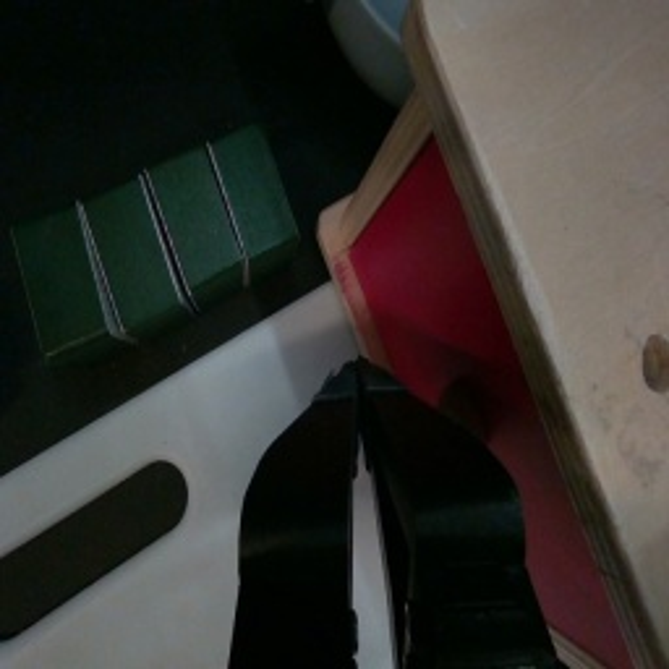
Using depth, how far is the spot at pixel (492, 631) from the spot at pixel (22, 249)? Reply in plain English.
The distance from the spot at pixel (492, 631) to the spot at pixel (22, 249) is 6.0 inches.
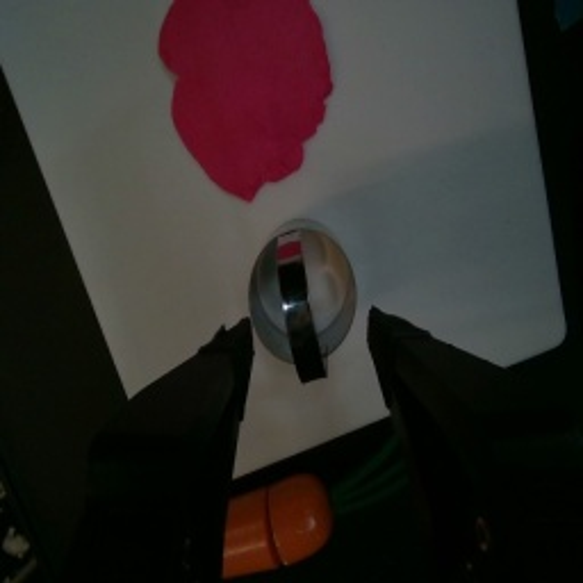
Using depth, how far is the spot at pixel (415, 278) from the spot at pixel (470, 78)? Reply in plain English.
The distance from the spot at pixel (415, 278) to the spot at pixel (470, 78) is 3.6 inches.
